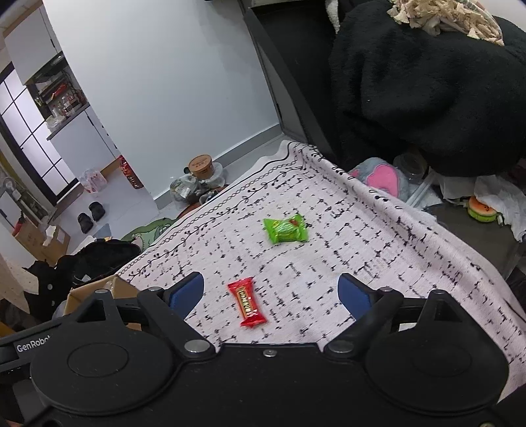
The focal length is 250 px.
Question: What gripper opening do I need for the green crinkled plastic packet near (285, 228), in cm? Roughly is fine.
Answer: approx. 3 cm

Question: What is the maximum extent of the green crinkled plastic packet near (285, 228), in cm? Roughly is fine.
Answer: approx. 6 cm

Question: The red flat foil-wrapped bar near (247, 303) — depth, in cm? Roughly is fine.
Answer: approx. 30 cm

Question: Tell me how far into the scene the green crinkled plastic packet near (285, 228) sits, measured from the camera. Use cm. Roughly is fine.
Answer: approx. 34 cm

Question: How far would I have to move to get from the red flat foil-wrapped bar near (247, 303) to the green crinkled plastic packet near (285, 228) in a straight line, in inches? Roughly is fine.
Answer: approx. 5 in

